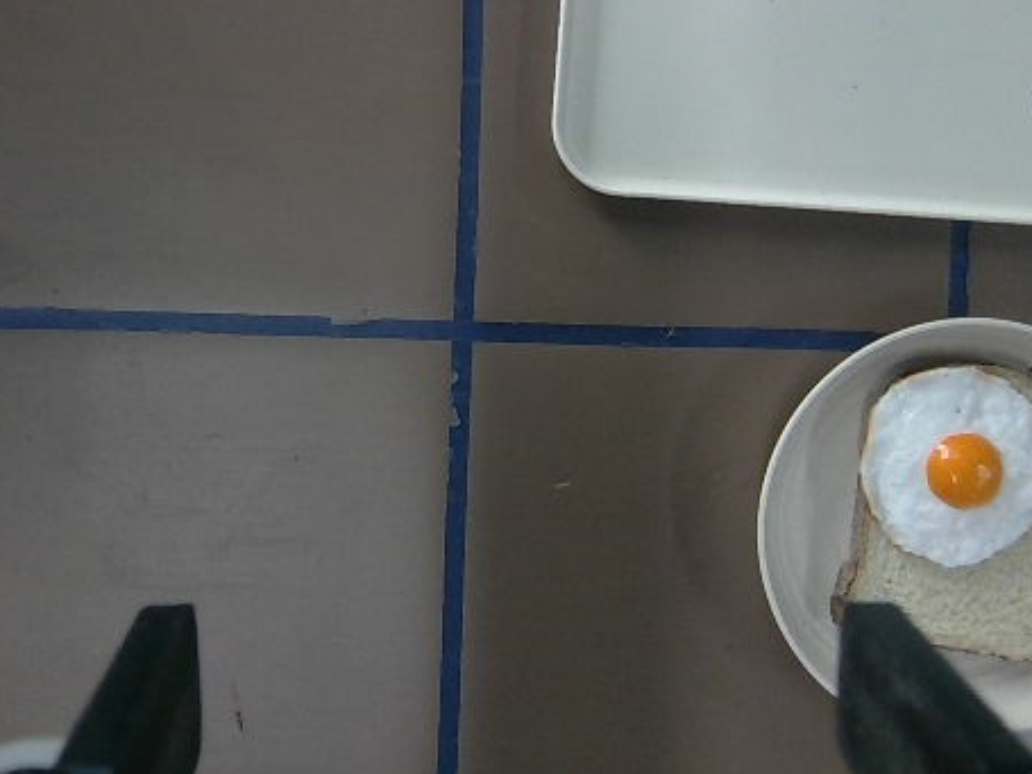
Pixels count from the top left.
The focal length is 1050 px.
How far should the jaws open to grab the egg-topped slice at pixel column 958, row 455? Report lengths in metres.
Around 0.091 metres across.

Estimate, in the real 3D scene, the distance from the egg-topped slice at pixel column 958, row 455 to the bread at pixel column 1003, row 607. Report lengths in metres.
0.082 metres or so.

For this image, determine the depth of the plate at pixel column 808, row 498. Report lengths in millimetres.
Somewhere near 503 millimetres.

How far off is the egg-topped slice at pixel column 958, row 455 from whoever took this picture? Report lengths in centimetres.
Maybe 48.0 centimetres.

